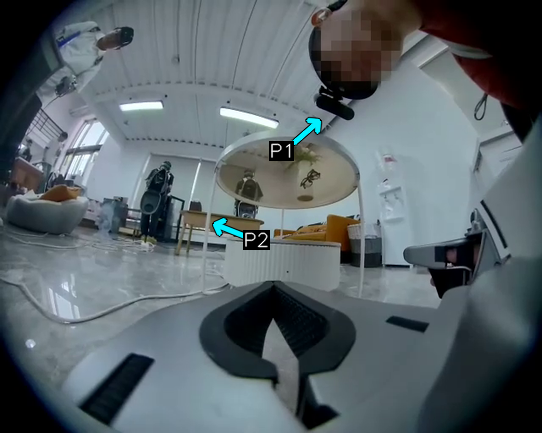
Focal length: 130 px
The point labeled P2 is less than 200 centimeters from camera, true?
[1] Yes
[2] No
1
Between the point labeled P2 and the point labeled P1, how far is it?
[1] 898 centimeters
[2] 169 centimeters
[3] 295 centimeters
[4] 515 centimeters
3
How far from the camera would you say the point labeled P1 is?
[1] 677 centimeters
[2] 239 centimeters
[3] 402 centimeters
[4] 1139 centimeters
2
